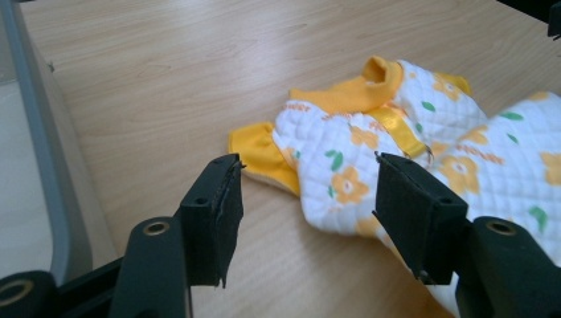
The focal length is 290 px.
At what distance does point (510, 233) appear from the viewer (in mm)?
62

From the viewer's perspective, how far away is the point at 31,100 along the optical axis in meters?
0.120

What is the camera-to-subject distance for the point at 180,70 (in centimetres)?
27.4

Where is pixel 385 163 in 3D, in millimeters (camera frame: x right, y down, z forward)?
(34, 1, 93)

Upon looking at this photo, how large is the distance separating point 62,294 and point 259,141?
0.542 ft

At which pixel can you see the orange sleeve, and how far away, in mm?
[261, 149], 211 mm

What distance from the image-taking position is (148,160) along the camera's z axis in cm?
21.1

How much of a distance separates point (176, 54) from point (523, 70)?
1.250 ft

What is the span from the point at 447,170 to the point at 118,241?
199 mm

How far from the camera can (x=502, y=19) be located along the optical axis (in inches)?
15.63

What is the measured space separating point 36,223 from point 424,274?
0.703 ft

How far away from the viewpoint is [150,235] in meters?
0.065

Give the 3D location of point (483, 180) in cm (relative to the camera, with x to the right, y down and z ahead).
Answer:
(11.6, 1.2, 16.2)

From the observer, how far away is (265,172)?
0.675ft

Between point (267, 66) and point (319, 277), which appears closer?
point (319, 277)

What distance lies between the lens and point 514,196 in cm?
16.3

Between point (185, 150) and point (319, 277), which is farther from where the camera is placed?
point (185, 150)

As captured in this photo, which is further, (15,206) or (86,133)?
(86,133)
